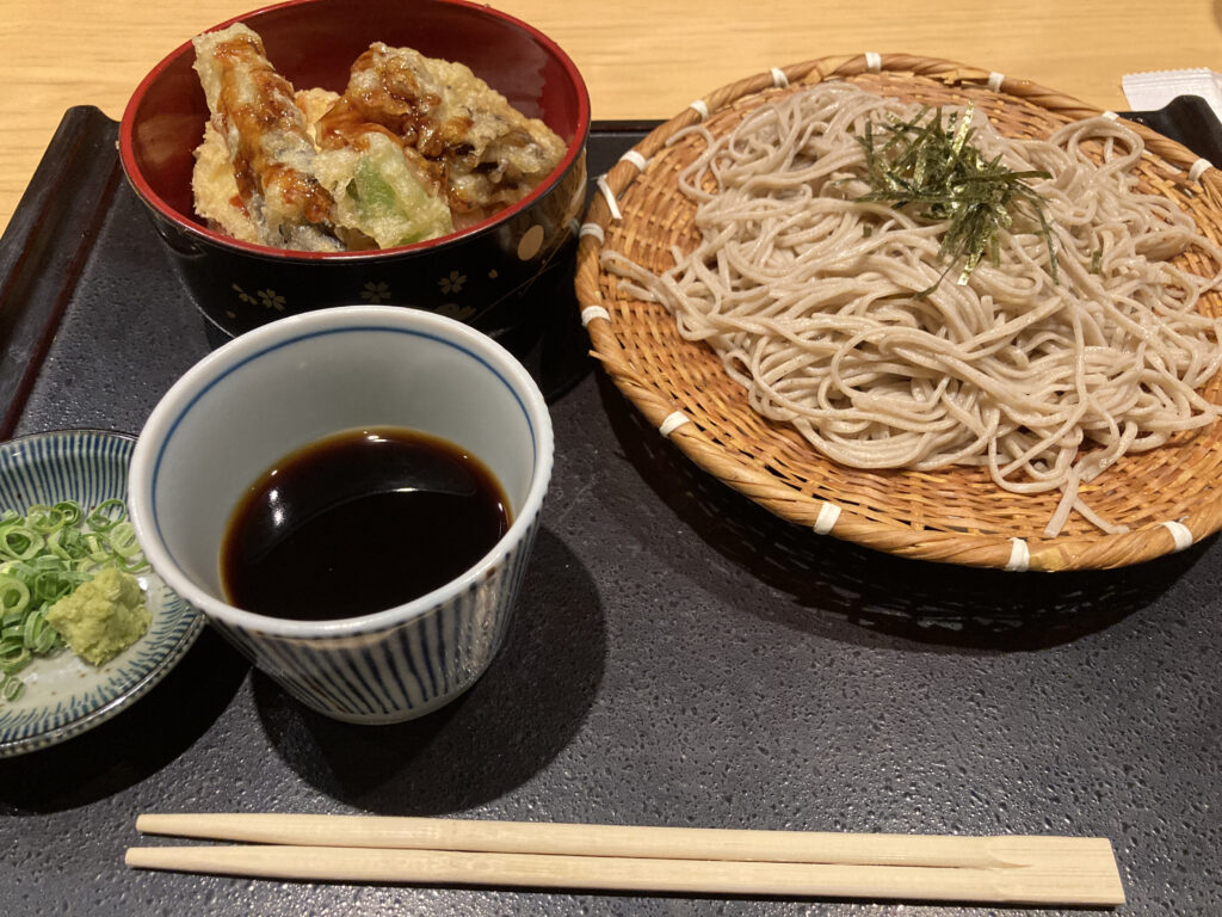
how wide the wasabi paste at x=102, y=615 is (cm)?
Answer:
approximately 1.9 centimeters
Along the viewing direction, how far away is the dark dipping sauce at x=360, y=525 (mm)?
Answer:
approximately 235 millimeters
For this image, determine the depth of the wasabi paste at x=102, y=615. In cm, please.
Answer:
approximately 22.8 centimeters
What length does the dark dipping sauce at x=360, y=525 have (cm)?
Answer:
approximately 6.2 centimeters
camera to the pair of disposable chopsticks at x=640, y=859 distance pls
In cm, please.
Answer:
approximately 21.9 centimeters
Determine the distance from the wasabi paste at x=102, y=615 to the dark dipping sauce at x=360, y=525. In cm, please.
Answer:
approximately 5.7 centimeters
